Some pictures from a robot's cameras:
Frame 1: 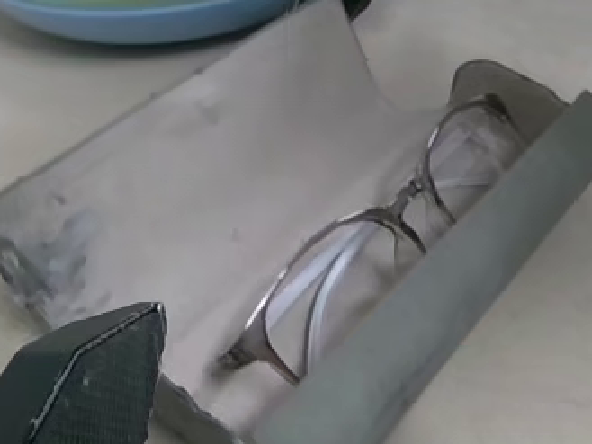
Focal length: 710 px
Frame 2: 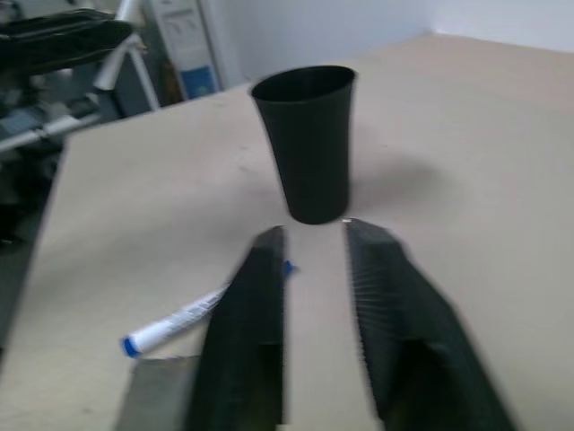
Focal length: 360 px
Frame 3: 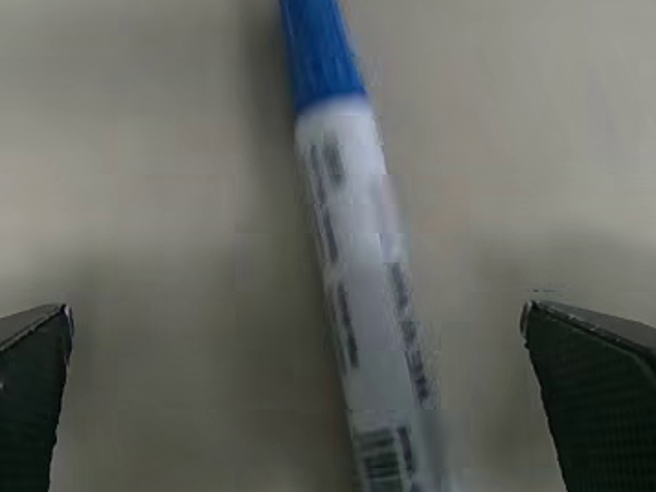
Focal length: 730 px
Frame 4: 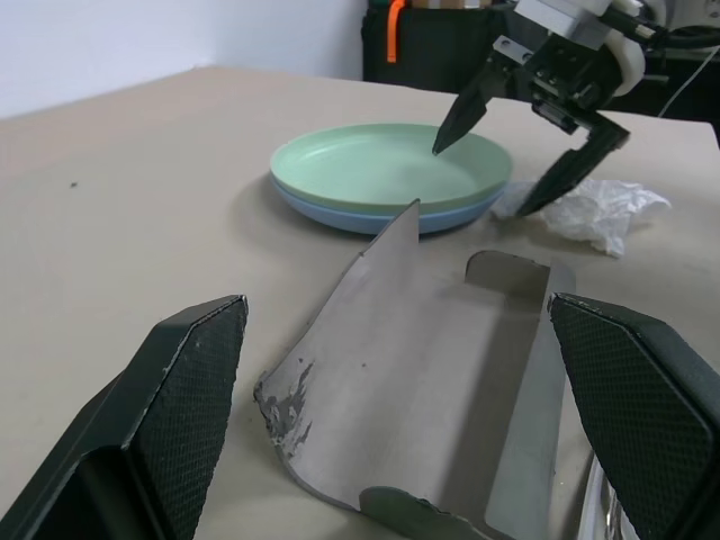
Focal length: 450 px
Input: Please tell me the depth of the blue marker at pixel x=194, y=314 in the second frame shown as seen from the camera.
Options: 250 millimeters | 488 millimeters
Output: 250 millimeters
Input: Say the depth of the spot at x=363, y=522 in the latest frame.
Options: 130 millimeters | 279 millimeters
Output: 130 millimeters
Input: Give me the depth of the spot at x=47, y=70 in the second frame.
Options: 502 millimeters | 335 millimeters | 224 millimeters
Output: 224 millimeters
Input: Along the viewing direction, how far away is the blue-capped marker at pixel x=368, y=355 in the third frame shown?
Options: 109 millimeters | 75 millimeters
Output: 109 millimeters
